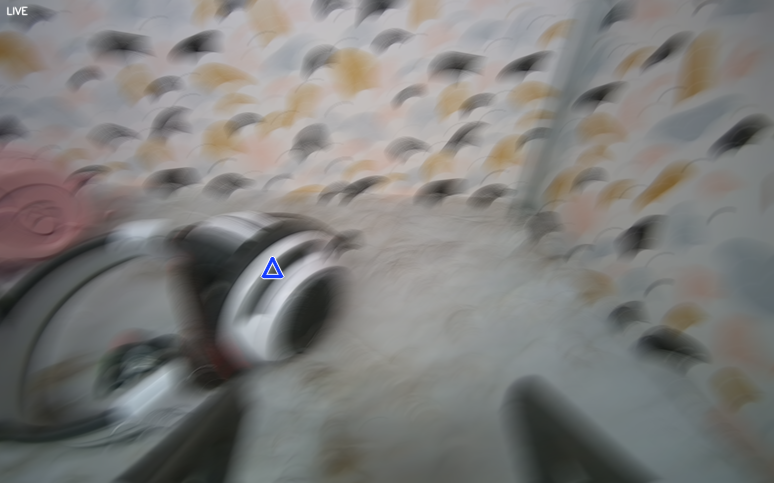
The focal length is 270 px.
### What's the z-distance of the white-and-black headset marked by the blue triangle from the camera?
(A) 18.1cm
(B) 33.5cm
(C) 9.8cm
(A)

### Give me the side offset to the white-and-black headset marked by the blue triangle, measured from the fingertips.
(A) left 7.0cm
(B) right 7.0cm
(A)

